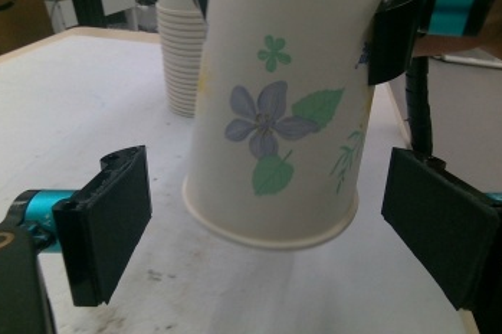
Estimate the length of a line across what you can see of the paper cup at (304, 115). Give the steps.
Actual size ≈ 5.7 cm
Endpoints: (197, 100), (366, 124)
Apparent size = √((366 - 197)² + (124 - 100)²) = 171 px
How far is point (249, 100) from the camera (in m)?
0.09
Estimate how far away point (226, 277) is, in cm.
17.7
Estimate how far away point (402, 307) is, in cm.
16.5
